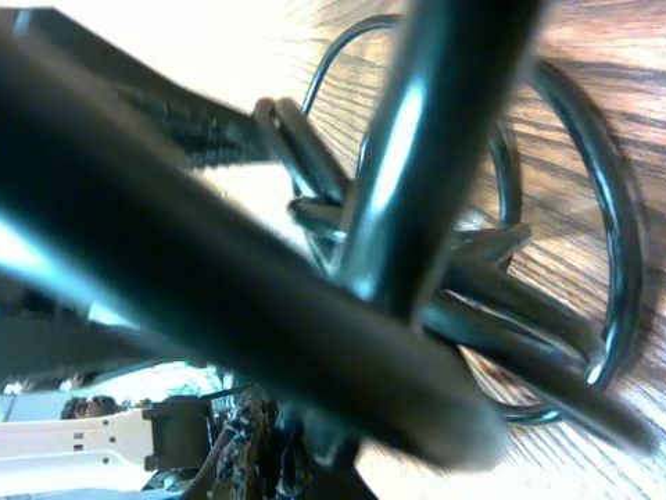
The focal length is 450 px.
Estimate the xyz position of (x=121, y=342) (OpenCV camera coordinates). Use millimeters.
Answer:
(-52, 23, 105)

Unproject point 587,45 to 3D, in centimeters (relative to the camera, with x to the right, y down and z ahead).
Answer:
(4.9, -4.0, 9.2)

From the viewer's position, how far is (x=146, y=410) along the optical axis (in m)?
0.420

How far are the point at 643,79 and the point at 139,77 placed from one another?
4.42 inches

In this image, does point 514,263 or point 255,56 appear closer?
point 514,263

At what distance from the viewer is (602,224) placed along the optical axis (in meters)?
0.095

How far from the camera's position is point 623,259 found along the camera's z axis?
0.090m

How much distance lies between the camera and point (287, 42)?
290 mm

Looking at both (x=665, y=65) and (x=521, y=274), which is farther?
(x=521, y=274)

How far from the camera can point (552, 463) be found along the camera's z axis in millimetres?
119

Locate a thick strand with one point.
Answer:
(448,125)

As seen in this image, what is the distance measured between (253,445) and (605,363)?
0.073 meters

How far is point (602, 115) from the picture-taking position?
9.1cm

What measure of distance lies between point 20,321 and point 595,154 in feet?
0.419

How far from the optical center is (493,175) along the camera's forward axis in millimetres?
123

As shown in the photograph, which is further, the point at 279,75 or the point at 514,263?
the point at 279,75

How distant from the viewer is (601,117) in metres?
0.091

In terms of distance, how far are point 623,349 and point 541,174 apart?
0.041 meters
